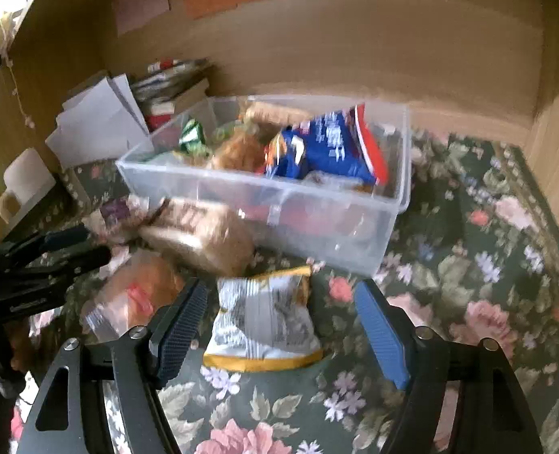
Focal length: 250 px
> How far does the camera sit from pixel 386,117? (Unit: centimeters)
22.5 cm
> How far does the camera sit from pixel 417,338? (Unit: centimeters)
6.7 cm
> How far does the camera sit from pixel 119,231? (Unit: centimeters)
15.1 cm
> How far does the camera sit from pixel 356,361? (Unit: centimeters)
12.5 cm
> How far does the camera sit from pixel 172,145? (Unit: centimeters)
26.2 cm
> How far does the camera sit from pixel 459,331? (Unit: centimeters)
12.1 cm
